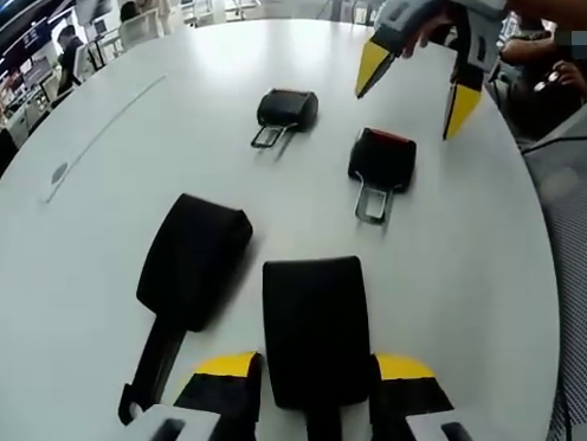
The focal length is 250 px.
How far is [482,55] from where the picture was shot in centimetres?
12.1

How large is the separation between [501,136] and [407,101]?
0.431 feet

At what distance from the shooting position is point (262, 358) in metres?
0.114

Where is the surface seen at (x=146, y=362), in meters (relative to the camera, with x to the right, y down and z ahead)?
(-0.085, 0.077, 0.106)

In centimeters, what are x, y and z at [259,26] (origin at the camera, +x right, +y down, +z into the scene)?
(-9.0, -46.7, 46.6)

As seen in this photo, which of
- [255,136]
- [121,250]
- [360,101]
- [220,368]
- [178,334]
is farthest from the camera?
[360,101]

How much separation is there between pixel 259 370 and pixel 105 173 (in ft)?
0.774

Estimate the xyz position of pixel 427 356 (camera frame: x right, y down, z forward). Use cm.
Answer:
(7.4, 7.5, 10.9)

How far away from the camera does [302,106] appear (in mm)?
197

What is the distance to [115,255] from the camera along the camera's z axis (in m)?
0.150

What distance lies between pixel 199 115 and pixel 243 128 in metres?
0.064

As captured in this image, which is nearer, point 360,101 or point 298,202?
point 298,202

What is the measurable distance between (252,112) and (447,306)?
23.7 centimetres

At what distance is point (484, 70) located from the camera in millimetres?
125

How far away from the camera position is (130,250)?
0.153 metres

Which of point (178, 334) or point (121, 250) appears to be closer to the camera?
point (178, 334)

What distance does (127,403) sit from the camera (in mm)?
88

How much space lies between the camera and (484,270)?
13.3 centimetres

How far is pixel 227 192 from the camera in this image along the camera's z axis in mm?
176

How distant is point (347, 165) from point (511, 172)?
18.6cm

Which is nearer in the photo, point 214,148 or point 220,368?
point 220,368

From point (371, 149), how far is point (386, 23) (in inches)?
4.41

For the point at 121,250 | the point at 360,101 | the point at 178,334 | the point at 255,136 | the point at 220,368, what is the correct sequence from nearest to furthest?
the point at 220,368
the point at 178,334
the point at 121,250
the point at 255,136
the point at 360,101
